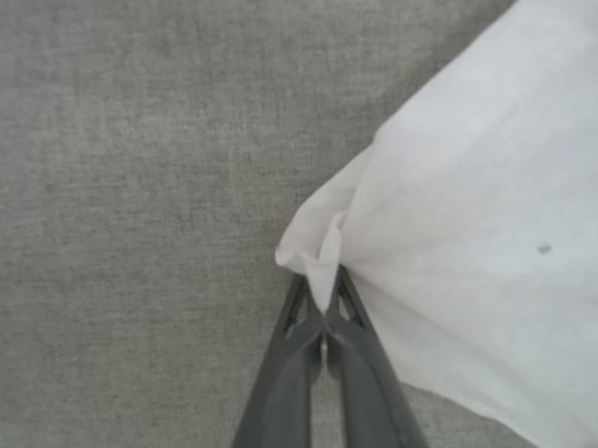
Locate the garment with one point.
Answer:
(519, 257)

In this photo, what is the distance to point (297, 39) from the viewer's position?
0.269 ft

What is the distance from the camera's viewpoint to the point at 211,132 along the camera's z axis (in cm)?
8.6

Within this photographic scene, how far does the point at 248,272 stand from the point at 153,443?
0.056m

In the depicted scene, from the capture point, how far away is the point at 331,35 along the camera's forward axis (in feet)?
0.266

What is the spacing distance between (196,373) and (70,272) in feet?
0.133

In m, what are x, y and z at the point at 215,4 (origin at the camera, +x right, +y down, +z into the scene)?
(-0.019, -0.050, 0.083)

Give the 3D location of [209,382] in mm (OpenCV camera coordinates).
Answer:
(-23, 41, 95)

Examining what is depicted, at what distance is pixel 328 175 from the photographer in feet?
0.278

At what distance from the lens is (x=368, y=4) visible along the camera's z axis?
0.080 m

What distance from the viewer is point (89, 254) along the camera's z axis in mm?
93

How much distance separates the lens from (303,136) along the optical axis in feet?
0.276

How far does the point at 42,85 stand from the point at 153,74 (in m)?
0.028

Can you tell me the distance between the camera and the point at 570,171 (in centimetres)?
8.5

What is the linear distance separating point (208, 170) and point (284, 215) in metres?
0.021
